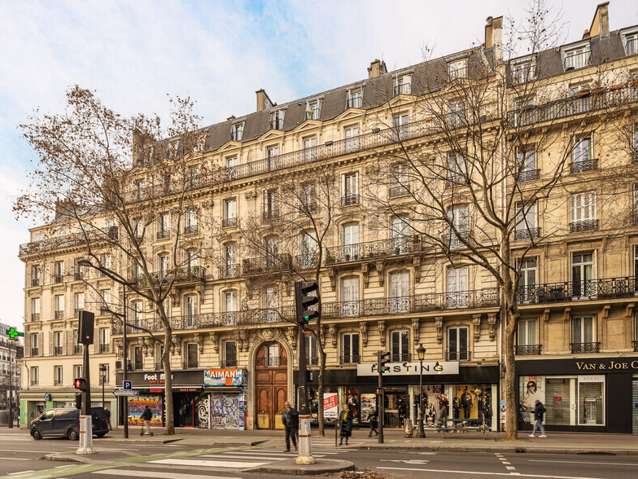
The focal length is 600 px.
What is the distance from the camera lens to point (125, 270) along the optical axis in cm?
4126

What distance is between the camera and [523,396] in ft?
90.0

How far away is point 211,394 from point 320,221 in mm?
12346

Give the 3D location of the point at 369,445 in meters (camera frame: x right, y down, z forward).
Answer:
(1.77, 7.26, 21.32)

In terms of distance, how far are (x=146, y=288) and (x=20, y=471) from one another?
24.7 meters

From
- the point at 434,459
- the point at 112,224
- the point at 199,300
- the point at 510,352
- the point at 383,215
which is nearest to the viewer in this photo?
the point at 434,459

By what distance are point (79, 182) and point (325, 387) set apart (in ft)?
52.8

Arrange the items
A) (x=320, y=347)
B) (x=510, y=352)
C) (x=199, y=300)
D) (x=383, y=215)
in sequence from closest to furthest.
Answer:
(x=510, y=352) < (x=320, y=347) < (x=383, y=215) < (x=199, y=300)

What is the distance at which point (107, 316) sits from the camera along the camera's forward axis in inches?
1679

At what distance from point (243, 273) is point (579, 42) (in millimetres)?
21127

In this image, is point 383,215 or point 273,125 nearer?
point 383,215

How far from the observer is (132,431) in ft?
116

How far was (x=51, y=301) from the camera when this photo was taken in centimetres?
4638

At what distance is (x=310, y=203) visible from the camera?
105ft

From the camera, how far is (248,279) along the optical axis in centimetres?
3334

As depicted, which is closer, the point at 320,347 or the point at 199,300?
the point at 320,347

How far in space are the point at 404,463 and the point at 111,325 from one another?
31.9m

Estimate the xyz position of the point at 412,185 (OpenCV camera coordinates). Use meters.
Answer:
(4.69, -2.73, 30.35)

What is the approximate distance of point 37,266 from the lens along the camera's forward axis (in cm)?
4650

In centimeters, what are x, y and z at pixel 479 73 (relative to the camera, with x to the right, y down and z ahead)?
(600, -619, 2252)

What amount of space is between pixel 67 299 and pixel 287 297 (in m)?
20.8

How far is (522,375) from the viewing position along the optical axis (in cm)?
2758

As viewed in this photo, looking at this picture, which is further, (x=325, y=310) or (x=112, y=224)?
(x=112, y=224)
